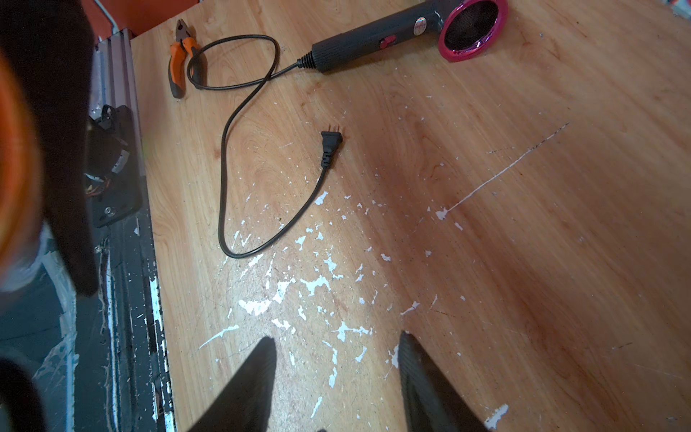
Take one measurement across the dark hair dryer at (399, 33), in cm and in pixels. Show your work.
True span ≈ 22.5 cm
Endpoints: (323, 40), (503, 25)
Span in the image = sqrt((503 - 323)^2 + (40 - 25)^2) = 181 px
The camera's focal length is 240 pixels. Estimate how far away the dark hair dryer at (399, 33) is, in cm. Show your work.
Distance from the camera = focal length * true span / span in the image = 240 * 22.5 / 181 = 29.8 cm
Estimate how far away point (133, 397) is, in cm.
27.0
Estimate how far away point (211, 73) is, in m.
0.412
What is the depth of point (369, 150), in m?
0.310
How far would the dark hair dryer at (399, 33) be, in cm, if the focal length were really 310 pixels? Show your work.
Distance from the camera = focal length * true span / span in the image = 310 * 22.5 / 181 = 38.5 cm
